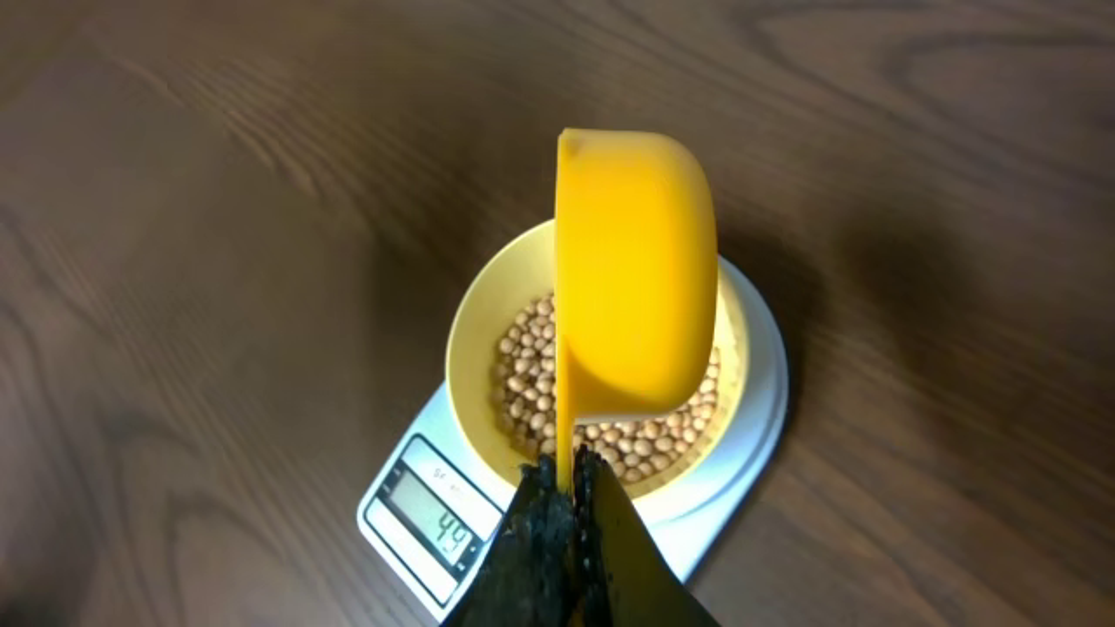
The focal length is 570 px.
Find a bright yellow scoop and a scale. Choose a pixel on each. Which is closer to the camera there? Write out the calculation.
Bright yellow scoop: at (633, 206), depth ≈ 9.8 cm
Scale: at (436, 502), depth ≈ 28.6 cm
Compare the depths: 9.8 < 28.6
Closer to the camera: bright yellow scoop
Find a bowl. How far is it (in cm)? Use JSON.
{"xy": [513, 279], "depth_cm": 25.5}
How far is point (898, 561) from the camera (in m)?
0.233
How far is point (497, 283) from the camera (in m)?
0.251
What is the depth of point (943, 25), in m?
0.310
